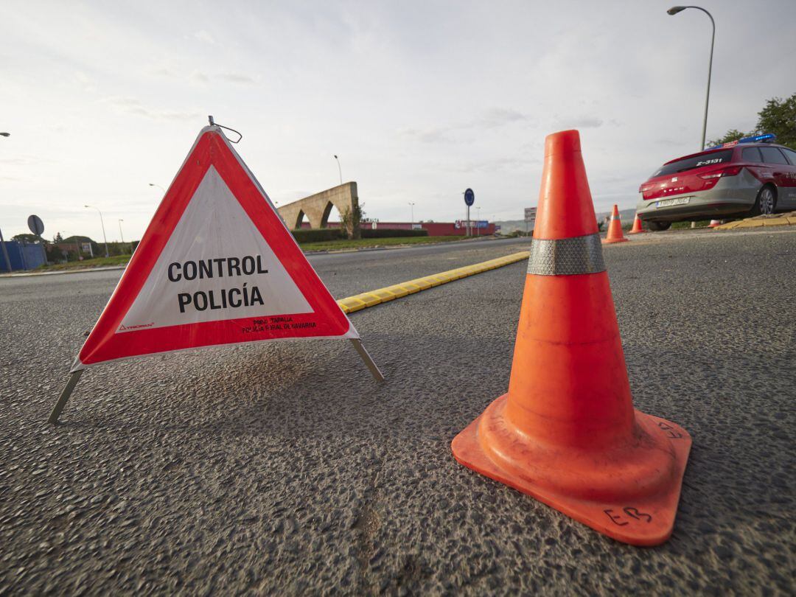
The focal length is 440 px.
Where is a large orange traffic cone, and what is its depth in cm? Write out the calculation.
Position in the image: (575, 382)
Edge pixels: (547, 140), (601, 531)
Size in pixels = √((601 − 547)² + (531 − 140)²) = 395 px
Real size ≈ 57.8 cm
Depth = focal length × real size / size in pixels = 440 × 57.8 / 395 = 64.4 cm
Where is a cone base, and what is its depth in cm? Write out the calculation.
Position in the image: (596, 514)
Edge pixels: (455, 456), (675, 504)
Size in pixels = √((675 − 455)² + (504 − 456)²) = 225 px
Real size ≈ 28.2 cm
Depth = focal length × real size / size in pixels = 440 × 28.2 / 225 = 55.1 cm
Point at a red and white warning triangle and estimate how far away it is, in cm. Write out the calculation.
Position in the image: (212, 269)
Edge pixels: (71, 369), (287, 228)
Size in pixels = √((287 − 71)² + (369 − 228)²) = 258 px
Real size ≈ 53.5 cm
Depth = focal length × real size / size in pixels = 440 × 53.5 / 258 = 91.2 cm
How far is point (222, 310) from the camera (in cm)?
92.4
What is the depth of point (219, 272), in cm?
92.3
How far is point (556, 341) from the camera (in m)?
0.657
